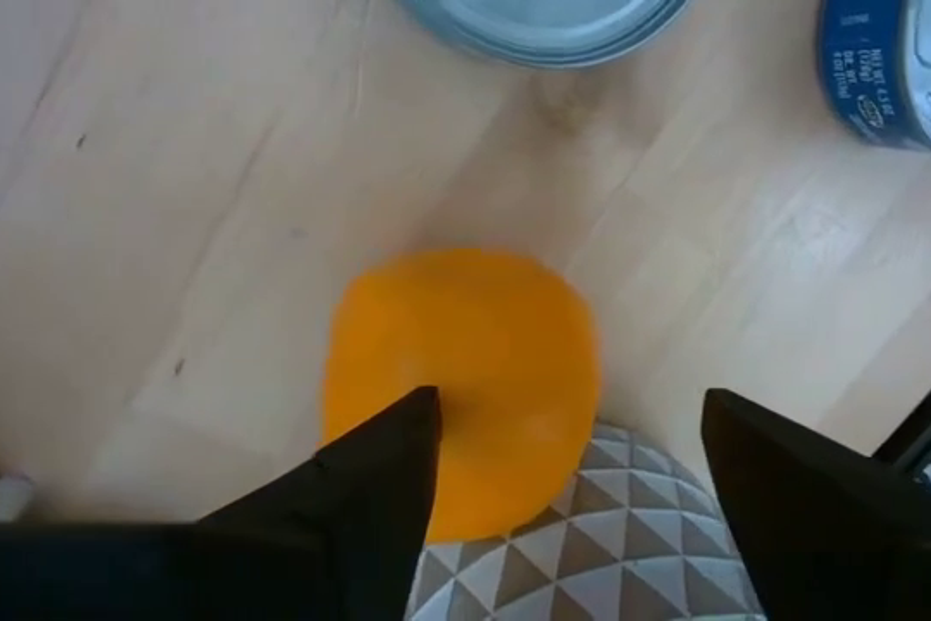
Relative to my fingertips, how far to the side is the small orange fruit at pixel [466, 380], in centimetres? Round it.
2 centimetres left

